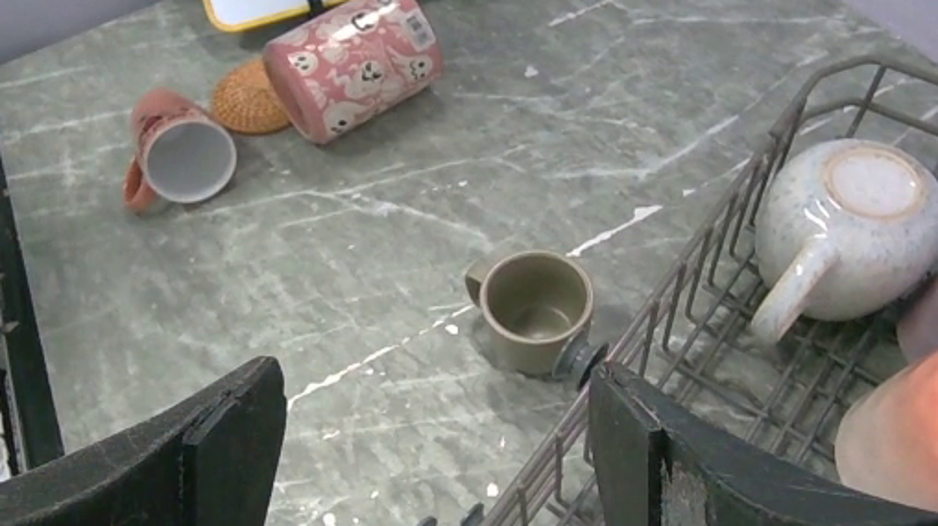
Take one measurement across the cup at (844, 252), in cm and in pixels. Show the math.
Physical size ≈ 9.7 cm
Opposite edges: (812, 149), (864, 314)
Apparent size = sqrt((864 - 812)^2 + (314 - 149)^2) = 173 px
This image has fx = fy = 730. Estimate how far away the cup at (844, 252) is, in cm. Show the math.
Depth = focal length * physical size / apparent size = 730 * 9.7 / 173 = 40.9 cm
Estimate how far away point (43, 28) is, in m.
0.744
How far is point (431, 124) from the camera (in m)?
0.594
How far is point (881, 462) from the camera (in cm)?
33.5
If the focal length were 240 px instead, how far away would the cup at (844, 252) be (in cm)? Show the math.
Depth = focal length * physical size / apparent size = 240 * 9.7 / 173 = 13.5 cm
